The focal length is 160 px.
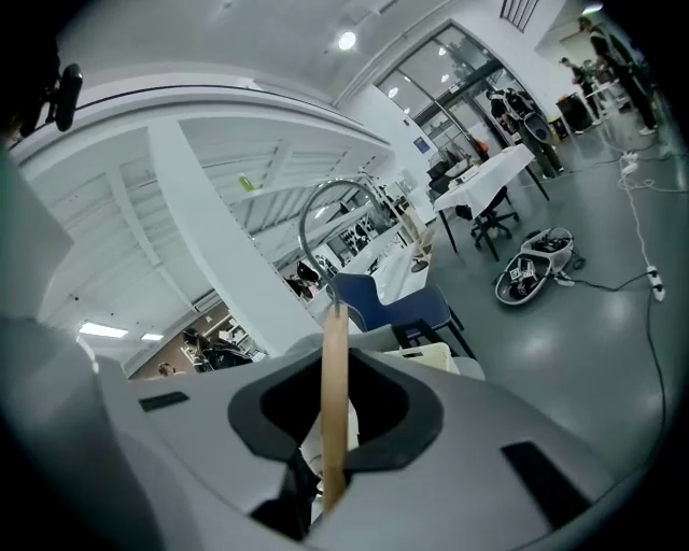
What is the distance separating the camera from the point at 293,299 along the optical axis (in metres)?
0.70

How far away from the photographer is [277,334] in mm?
596

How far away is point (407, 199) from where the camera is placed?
14.340ft

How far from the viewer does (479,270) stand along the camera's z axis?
51.08 inches

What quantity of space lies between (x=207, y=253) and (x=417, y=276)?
2.55 m

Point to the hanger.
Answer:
[334, 377]

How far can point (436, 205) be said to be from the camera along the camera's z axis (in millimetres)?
1698

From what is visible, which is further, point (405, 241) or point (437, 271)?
point (405, 241)

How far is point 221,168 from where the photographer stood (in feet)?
4.82

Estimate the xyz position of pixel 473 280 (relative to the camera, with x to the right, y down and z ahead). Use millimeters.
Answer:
(1215, 94, 1276)

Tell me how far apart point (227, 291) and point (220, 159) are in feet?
5.96

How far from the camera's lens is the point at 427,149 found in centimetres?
363.9

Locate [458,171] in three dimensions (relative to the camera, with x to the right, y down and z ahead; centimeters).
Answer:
(130.4, -111.6, 144.2)

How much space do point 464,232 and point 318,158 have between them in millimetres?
2915

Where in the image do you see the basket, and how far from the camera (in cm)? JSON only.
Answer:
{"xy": [425, 354], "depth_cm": 41.3}

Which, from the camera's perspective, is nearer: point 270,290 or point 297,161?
point 270,290

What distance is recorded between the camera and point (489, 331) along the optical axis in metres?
0.79

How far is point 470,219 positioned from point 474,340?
1.46 meters

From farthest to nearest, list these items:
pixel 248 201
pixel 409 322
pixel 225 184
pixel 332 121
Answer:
pixel 332 121, pixel 225 184, pixel 248 201, pixel 409 322
